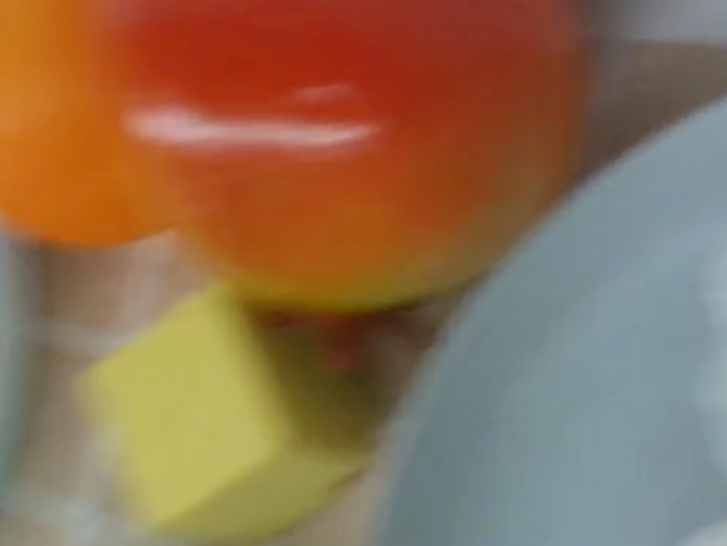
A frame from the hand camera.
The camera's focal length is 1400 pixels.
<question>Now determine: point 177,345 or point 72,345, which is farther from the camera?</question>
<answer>Point 72,345.</answer>
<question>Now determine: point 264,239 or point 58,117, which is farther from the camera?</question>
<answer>Point 58,117.</answer>
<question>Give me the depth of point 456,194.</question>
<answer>20.7 cm.</answer>
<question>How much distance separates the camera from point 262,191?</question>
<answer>20.5 cm.</answer>
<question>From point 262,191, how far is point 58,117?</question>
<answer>6.5 cm.</answer>
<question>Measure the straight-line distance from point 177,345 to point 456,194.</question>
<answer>6.5 cm.</answer>
